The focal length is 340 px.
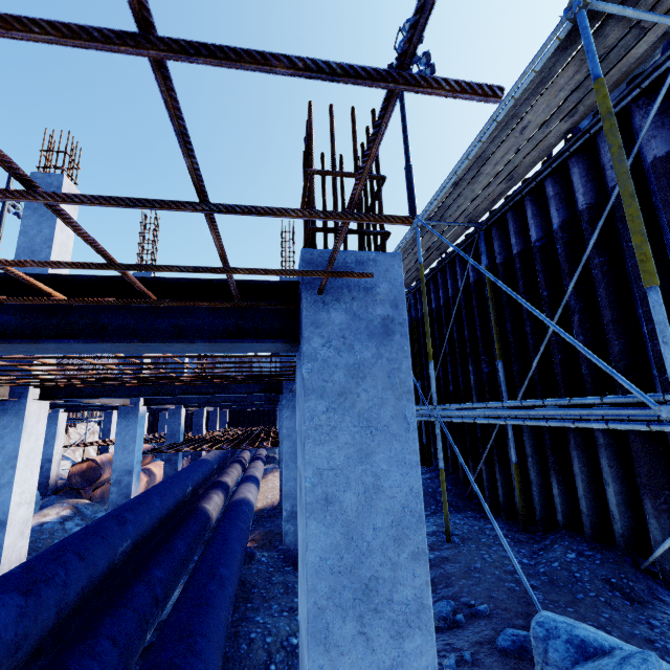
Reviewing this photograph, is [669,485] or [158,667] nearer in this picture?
[158,667]

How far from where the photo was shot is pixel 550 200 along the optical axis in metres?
5.69

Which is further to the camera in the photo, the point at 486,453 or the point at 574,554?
the point at 486,453

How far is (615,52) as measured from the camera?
391cm

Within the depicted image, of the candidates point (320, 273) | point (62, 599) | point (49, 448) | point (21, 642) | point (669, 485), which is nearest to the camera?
point (320, 273)

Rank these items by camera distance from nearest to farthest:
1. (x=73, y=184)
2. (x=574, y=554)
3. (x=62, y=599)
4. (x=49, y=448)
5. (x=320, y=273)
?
(x=320, y=273)
(x=62, y=599)
(x=574, y=554)
(x=73, y=184)
(x=49, y=448)

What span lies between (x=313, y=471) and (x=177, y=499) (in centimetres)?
604

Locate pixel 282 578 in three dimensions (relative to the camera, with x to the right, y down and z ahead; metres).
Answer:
(-0.85, 3.92, 5.39)

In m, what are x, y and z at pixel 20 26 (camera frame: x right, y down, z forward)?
(-0.49, -0.48, 0.52)

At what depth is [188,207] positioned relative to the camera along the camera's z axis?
0.98 metres

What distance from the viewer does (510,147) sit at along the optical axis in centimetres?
528

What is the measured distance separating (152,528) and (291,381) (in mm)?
3185

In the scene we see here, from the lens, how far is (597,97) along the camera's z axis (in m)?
3.11

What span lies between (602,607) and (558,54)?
6.28 metres

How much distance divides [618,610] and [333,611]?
4.15 m

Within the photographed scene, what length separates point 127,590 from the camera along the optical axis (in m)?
3.80

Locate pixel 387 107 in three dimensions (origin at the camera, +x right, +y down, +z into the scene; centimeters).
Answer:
(11, -49, 72)

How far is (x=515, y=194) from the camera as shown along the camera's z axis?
250 inches

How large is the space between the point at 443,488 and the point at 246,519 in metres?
3.86

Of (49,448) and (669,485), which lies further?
(49,448)

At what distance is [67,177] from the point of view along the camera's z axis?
7055 millimetres

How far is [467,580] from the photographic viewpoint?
464 cm

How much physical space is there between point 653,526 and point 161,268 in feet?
19.6
